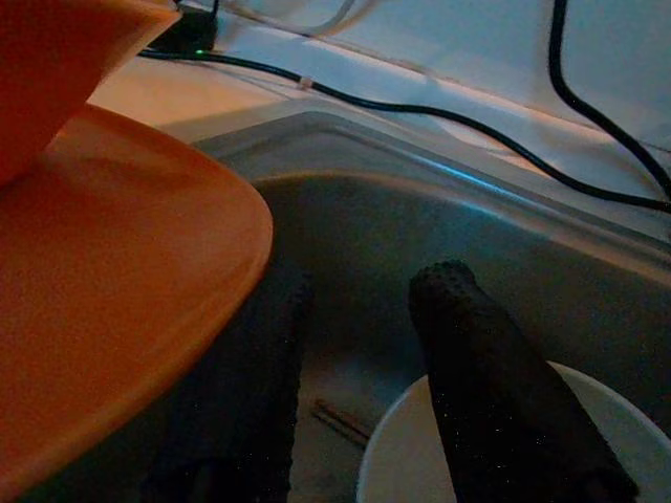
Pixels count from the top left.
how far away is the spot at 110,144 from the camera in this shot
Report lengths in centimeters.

16.7

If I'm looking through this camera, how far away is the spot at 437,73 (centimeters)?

32.4

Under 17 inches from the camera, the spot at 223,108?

yes

